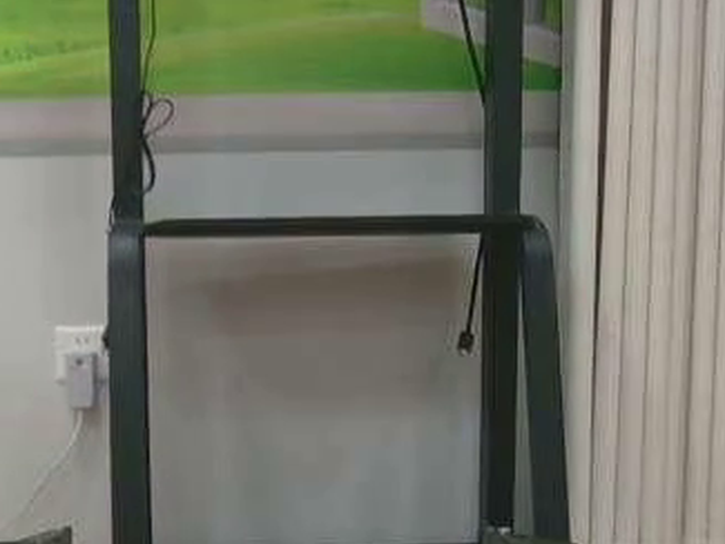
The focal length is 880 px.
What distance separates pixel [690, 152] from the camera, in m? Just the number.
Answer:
1.270
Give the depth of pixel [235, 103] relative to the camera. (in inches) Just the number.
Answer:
51.5
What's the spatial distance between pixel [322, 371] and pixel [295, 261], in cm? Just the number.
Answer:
17.3
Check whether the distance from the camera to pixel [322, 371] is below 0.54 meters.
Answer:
no
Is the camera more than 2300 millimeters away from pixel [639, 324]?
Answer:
no
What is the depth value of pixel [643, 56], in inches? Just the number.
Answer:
49.2
